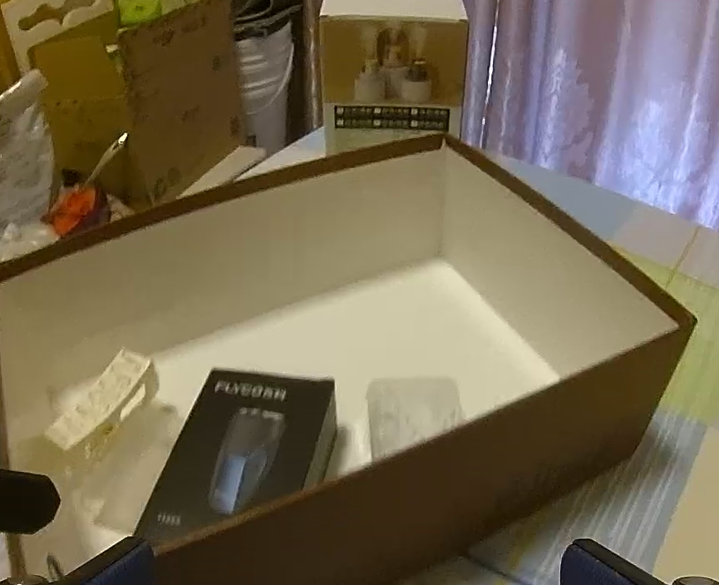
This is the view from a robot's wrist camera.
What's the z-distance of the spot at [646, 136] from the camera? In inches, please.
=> Around 52.2 inches.
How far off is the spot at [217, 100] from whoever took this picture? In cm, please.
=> Around 134.8 centimetres.
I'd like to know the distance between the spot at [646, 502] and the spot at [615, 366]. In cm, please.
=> Around 12.4 centimetres.
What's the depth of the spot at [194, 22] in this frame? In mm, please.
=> Around 1199 millimetres.
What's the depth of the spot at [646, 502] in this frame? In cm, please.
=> Around 33.2 centimetres.
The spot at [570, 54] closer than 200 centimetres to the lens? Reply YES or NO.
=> YES.
